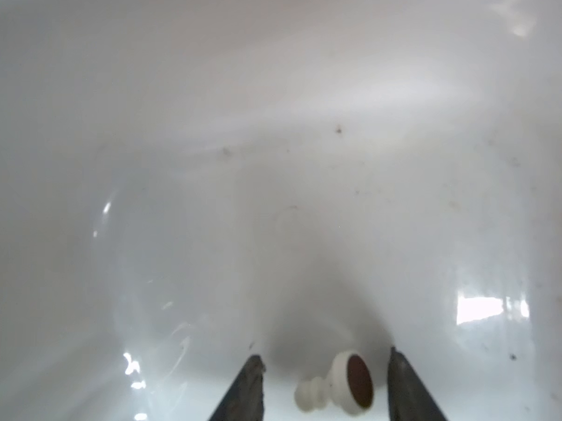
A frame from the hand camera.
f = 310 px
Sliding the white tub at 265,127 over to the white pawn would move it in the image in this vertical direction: down.
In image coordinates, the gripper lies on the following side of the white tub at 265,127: right.
